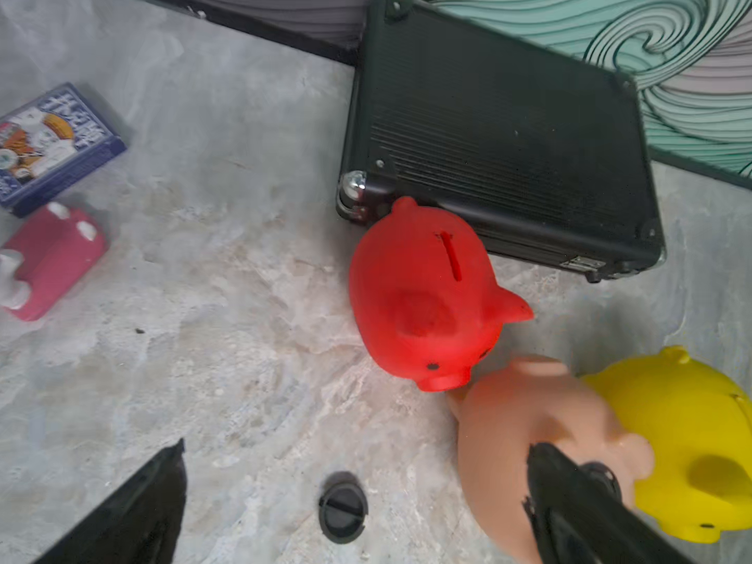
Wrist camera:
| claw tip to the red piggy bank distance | 12.3 cm |
